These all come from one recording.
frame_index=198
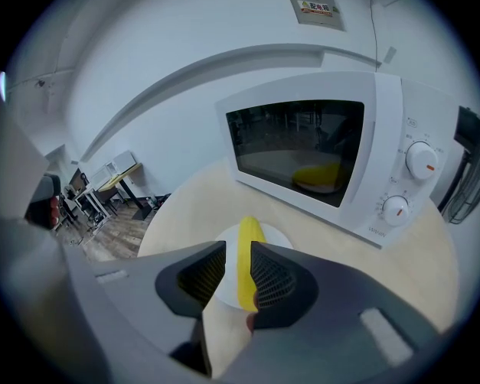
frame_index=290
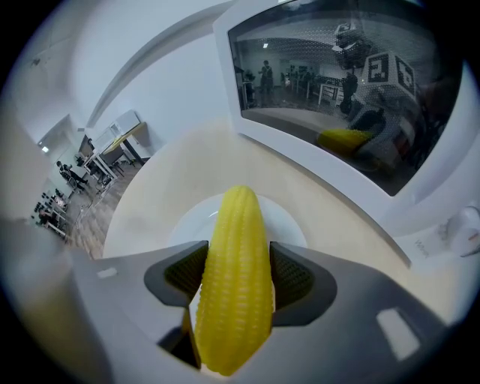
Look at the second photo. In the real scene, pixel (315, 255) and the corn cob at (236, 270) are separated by 2.4 inches, point to point.
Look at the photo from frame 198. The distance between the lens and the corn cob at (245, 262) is 6.1 inches.
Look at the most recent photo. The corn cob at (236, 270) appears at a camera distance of 3.0 inches.
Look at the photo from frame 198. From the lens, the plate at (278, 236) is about 8.0 inches away.
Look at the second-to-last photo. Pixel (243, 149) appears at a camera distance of 11.0 inches.
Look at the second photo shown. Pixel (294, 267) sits 2.6 inches from the camera.
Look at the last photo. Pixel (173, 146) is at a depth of 12.2 inches.
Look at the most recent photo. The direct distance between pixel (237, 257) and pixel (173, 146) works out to 14.1 inches.
